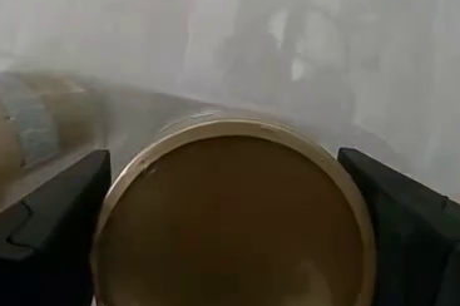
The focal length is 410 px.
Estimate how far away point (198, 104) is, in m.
0.211
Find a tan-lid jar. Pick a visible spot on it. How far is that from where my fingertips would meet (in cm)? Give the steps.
Where the fingertips would meet: at (220, 172), depth ~ 11.0 cm
Tan-lid jar: at (231, 217), depth ~ 8.0 cm
Forward = object depth - fingertip depth = 8.0 - 11.0 = -3.0 cm
Right of the fingertips ~ -0.1 cm
Down from the fingertips ~ 0.4 cm
Straight-line distance = sqrt(forward**2 + right**2 + down**2) = sqrt((-3.0)**2 + (-0.1)**2 + 0.4**2) = 3.0 cm
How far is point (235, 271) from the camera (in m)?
0.080
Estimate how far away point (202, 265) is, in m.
0.081
